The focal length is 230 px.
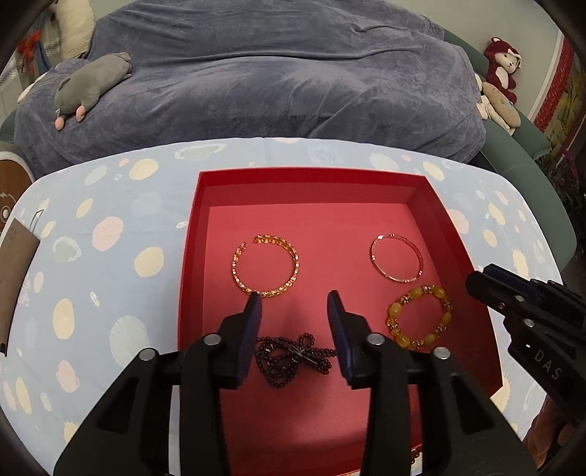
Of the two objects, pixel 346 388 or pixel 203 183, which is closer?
pixel 346 388

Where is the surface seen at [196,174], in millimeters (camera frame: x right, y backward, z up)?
(-121, -254, 79)

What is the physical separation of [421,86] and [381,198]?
0.916m

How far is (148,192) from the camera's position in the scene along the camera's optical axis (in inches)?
9.11

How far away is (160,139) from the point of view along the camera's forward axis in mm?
603

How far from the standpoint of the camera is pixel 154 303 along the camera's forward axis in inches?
6.52

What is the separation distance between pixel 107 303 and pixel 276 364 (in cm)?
17.0

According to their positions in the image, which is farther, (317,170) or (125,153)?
(125,153)

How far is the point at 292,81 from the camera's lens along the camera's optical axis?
599 mm

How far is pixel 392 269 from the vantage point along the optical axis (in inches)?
8.18

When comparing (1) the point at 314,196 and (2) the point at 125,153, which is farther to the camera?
(2) the point at 125,153

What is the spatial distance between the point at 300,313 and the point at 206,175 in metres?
0.147

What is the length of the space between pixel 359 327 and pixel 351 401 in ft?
0.344

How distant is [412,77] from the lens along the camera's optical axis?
72.9 cm

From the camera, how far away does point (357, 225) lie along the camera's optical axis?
9.13 inches

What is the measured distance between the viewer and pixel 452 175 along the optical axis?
327mm

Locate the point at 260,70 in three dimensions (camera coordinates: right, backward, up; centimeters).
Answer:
(-11.2, -61.3, 57.6)

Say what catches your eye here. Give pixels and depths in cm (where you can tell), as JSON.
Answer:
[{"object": "red box", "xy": [311, 171], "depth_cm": 20.6}, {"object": "brown card", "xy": [14, 264]}, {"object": "gold chain cuff", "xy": [296, 262]}, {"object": "blue-covered couch", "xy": [275, 73], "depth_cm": 60.7}, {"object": "yellow bead bracelet", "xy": [394, 311]}, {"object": "dark purple bead string", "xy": [289, 357]}]
